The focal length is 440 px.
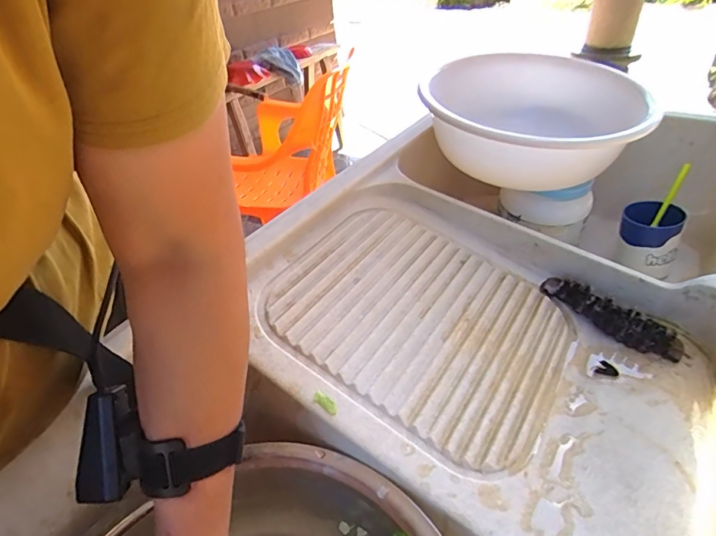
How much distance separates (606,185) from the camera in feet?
2.705

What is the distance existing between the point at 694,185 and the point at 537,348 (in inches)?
19.12

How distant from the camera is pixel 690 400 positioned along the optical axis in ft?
1.396

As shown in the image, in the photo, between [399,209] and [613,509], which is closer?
[613,509]

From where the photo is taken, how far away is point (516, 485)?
37.0cm

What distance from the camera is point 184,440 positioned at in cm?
26.2

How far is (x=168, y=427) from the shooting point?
0.262m

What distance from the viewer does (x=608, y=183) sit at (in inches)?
32.26

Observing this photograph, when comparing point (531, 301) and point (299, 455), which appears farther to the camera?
point (531, 301)

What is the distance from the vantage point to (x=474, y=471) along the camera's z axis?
1.224 feet

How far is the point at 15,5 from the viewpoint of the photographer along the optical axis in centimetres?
13.6

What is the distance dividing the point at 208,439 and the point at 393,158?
502mm

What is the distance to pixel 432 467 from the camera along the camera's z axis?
0.370 meters

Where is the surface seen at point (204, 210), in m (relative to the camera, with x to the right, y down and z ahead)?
(-0.081, -0.030, 0.233)

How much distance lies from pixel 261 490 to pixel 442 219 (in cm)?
39.3

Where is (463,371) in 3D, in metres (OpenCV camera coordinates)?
(0.105, 0.103, 0.436)

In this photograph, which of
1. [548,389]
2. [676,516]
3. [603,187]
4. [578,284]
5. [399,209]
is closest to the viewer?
[676,516]

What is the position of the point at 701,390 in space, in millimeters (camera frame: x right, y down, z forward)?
(339, 121, 434)

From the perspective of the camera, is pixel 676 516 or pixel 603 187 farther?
pixel 603 187

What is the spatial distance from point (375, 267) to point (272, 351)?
162 mm

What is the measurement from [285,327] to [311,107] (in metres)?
0.862

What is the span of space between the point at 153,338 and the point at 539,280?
1.492 ft

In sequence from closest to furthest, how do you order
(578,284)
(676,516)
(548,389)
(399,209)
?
(676,516), (548,389), (578,284), (399,209)
